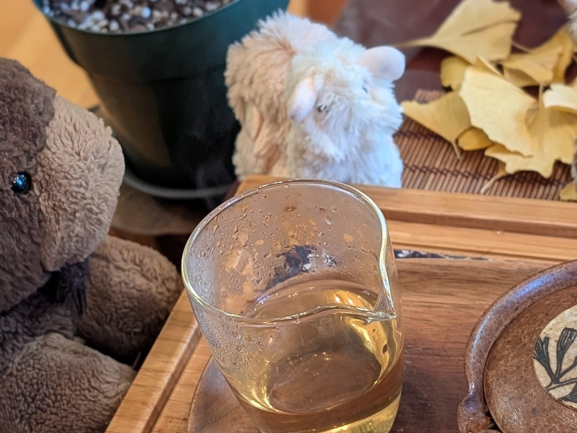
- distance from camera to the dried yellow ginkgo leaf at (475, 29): 623 mm.
